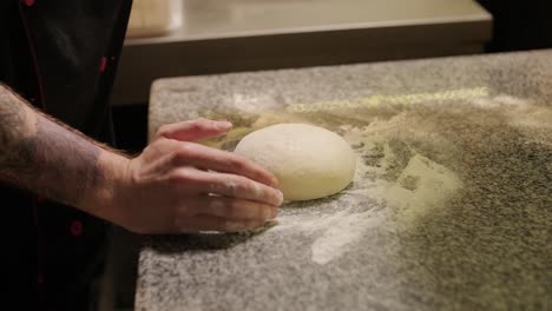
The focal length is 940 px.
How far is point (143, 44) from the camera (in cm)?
134.0
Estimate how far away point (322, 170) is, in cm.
102.9
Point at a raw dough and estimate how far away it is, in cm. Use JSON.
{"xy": [302, 159], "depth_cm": 104.4}
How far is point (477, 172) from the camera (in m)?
1.06
